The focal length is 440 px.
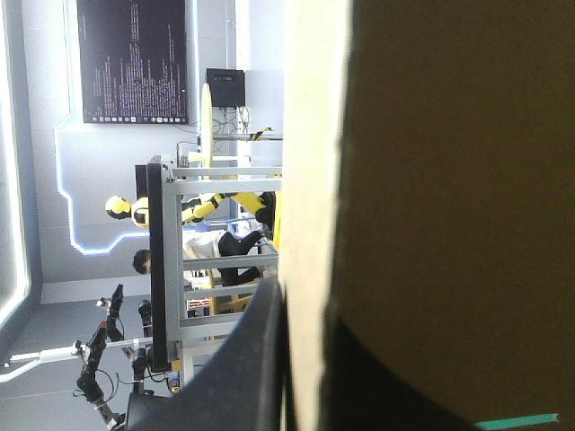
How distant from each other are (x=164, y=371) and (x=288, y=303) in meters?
1.764

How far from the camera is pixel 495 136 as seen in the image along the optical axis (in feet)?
0.260

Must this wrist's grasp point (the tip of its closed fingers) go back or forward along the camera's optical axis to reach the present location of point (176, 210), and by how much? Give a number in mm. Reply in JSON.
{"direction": "forward", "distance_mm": 1486}

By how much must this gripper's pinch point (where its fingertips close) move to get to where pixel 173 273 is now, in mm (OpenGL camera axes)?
(-399, -258, -1486)

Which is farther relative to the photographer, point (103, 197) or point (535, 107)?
point (103, 197)

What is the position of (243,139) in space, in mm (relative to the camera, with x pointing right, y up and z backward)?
(-323, 433, -3566)

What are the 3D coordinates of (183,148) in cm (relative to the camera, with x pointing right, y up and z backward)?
(-118.5, 53.0, -524.6)

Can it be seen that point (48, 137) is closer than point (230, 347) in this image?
No

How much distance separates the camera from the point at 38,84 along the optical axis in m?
4.894

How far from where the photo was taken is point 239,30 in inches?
211.72

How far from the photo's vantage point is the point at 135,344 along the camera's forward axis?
201.8 cm

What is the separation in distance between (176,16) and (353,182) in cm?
560.6

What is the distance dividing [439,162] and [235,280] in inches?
124.78

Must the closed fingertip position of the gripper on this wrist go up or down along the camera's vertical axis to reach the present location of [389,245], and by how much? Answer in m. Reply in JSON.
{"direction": "up", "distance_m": 0.022}

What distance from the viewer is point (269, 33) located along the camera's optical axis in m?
4.150

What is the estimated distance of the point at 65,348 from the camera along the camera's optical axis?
6.316 feet

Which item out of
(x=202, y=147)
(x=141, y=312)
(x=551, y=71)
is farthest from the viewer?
(x=202, y=147)

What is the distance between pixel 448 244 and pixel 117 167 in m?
5.537

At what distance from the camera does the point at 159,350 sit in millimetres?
1621

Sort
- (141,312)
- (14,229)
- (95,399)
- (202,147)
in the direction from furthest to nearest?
(14,229)
(202,147)
(141,312)
(95,399)

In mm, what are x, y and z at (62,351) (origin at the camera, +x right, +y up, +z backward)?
(-948, -678, -1920)

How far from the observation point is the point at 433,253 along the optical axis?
0.083 meters

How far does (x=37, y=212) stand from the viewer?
199.47 inches

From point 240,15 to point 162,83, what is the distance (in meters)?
1.242

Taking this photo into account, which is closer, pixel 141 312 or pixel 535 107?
pixel 535 107

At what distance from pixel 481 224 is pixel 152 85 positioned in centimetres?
549.7

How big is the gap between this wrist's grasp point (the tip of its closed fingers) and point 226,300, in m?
2.827
